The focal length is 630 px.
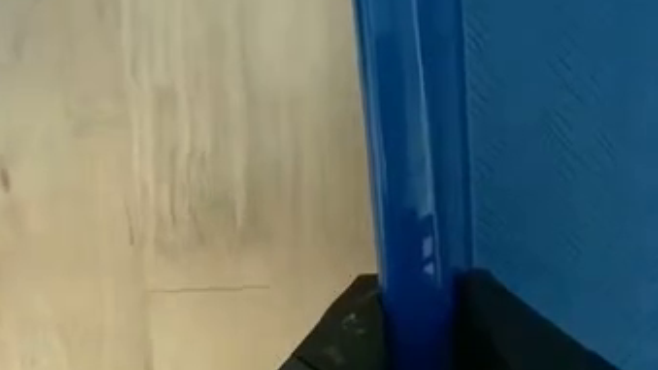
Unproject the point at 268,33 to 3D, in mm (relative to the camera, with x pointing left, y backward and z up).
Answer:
(12, -135, 32)

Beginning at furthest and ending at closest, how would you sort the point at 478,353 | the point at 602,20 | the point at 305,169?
the point at 305,169, the point at 602,20, the point at 478,353

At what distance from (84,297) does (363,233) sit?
2.64 inches

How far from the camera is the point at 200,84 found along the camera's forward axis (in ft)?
0.46

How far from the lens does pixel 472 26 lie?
0.12 meters

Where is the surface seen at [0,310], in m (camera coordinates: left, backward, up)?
(0.077, -0.153, -0.030)

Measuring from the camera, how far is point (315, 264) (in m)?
0.14

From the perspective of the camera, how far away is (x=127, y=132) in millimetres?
142

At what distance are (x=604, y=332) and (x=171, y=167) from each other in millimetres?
99

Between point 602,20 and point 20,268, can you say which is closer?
point 602,20

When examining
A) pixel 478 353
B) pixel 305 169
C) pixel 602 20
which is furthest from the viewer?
pixel 305 169

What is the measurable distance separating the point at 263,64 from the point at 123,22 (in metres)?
0.03

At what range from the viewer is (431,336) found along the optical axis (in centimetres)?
9.2

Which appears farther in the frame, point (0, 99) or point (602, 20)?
point (0, 99)

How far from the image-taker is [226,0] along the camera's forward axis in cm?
13.6

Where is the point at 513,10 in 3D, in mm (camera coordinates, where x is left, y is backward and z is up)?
(-35, -117, 33)

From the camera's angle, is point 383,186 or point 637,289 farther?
point 637,289

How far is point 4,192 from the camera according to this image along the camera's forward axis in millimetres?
149

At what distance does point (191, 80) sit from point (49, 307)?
2.50 inches

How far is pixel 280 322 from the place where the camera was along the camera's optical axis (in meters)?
0.14

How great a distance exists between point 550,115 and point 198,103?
0.07 metres

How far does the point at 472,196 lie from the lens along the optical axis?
4.75 inches

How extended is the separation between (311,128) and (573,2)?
0.191 feet
